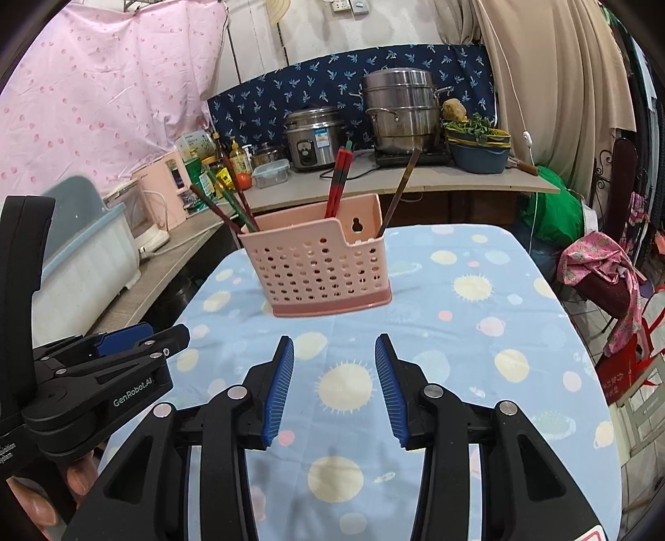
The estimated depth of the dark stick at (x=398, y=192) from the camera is 28 centimeters.
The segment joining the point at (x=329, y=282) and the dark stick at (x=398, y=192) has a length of 15 centimeters.
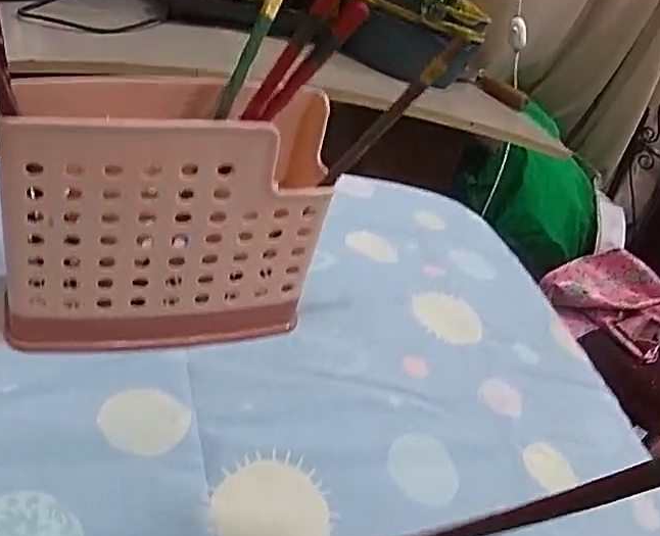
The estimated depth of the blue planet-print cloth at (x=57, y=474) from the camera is 27 centimeters.
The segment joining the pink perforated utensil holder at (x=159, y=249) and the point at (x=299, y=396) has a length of 12 centimeters.
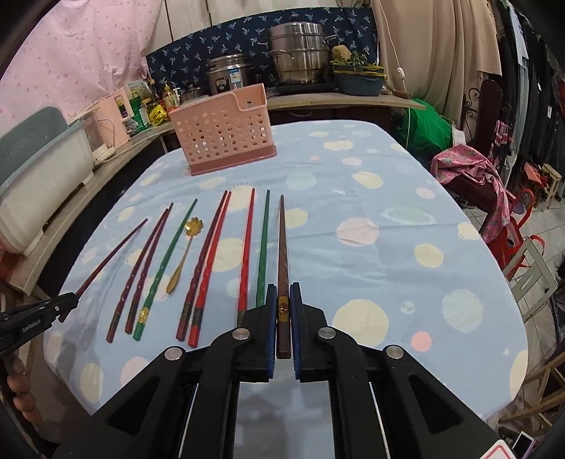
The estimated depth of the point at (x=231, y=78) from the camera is 83 centimeters.
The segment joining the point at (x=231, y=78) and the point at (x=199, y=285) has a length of 104 centimeters.
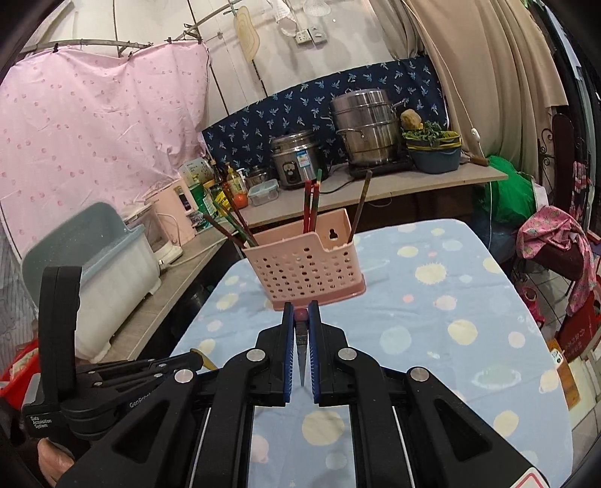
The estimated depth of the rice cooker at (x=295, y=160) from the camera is 100 centimeters.
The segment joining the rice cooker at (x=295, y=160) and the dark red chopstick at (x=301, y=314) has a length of 99 centimeters.
